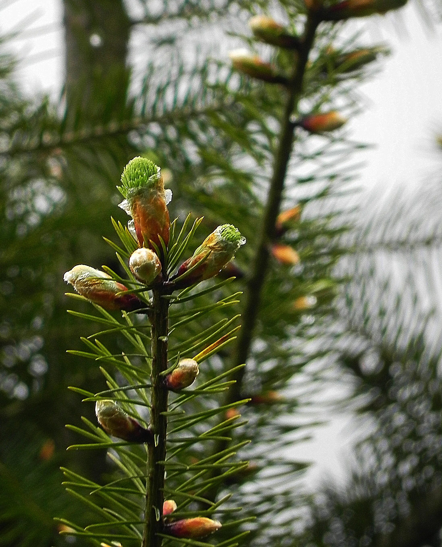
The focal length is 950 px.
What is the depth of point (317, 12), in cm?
38.6
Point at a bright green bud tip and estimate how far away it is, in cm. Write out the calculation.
Location: (139, 174)
Edge pixels: (118, 188), (155, 164)
Span in pixels = sqrt((155 - 118)^2 + (188 - 164)^2) = 44 px
Actual span: about 1.2 cm
Distance = focal length * actual span / span in pixels = 950 * 1.2 / 44 = 25.9 cm
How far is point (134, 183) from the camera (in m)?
0.26
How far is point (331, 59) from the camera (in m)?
0.42
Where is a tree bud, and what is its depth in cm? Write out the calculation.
Location: (146, 200)
Edge pixels: (135, 157), (159, 247)
Span in pixels = sqrt((159 - 135)^2 + (247 - 157)^2) = 93 px
Actual span: about 2.5 cm
Distance = focal length * actual span / span in pixels = 950 * 2.5 / 93 = 25.5 cm
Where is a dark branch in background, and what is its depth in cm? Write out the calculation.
Location: (269, 222)
Edge pixels: (210, 498), (312, 18)
Span in pixels = sqrt((312 - 210)^2 + (498 - 18)^2) = 491 px
Actual span: about 20.7 cm
Distance = focal length * actual span / span in pixels = 950 * 20.7 / 491 = 40.1 cm
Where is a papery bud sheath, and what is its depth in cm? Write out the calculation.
Location: (101, 288)
Edge pixels: (66, 272), (139, 308)
Span in pixels = sqrt((139 - 66)^2 + (308 - 272)^2) = 81 px
Actual span: about 2.2 cm
Distance = focal length * actual span / span in pixels = 950 * 2.2 / 81 = 25.8 cm
